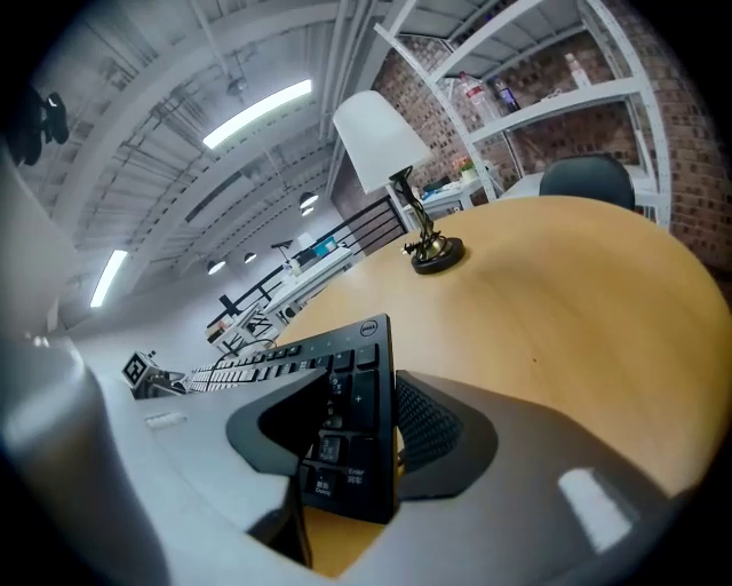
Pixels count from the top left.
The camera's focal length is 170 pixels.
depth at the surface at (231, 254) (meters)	4.759
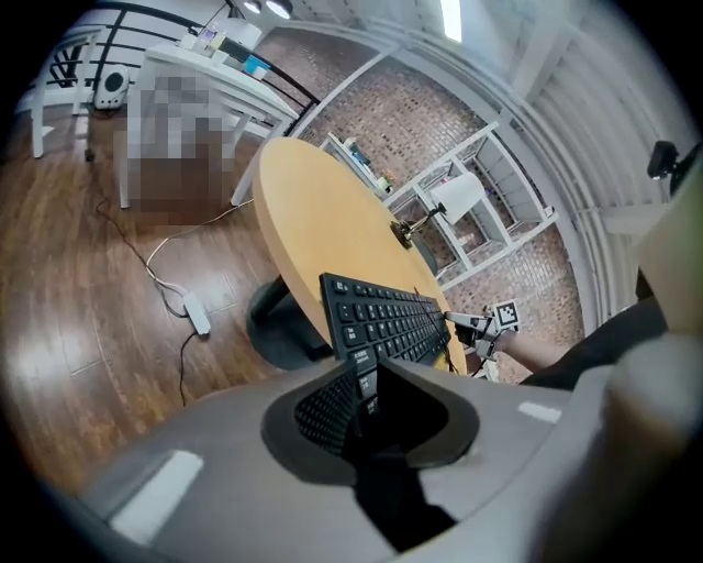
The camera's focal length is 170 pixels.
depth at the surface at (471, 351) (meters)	1.943
